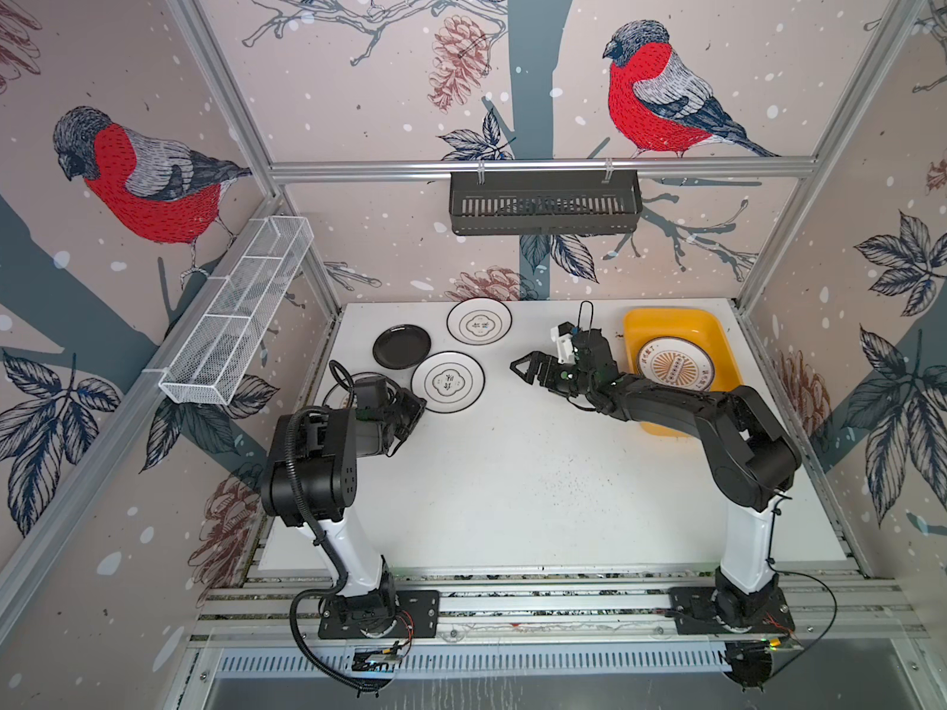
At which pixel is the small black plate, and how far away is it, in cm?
(401, 346), 112.7 cm
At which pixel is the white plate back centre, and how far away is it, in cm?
(473, 321), 118.4 cm
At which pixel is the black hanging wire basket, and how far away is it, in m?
(585, 207), 1.066 m
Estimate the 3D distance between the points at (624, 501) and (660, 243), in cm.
65.3
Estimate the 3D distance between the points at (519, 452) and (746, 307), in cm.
79.9
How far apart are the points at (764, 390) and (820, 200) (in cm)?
45.4
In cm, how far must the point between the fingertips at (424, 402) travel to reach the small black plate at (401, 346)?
19.2
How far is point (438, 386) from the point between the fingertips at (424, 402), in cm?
5.2
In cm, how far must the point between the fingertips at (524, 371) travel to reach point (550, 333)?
10.5
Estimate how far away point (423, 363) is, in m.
1.070
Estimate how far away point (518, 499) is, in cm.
87.6
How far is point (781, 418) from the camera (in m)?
1.000
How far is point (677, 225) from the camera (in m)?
1.091
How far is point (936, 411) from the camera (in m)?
0.680
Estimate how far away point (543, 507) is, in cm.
87.6
